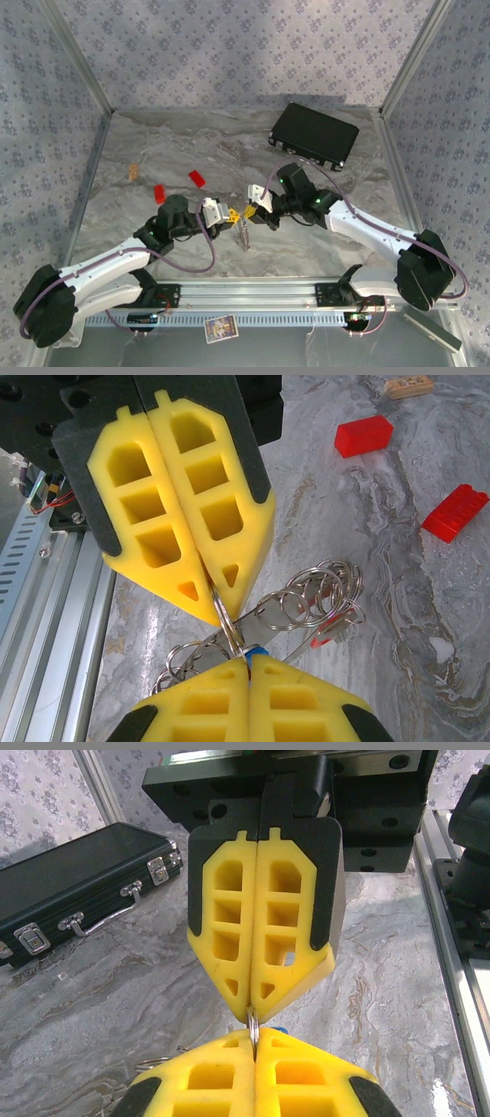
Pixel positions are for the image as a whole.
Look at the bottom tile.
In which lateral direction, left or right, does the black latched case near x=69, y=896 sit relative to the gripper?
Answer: Left.
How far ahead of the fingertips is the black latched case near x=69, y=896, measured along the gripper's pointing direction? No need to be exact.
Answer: 31cm.
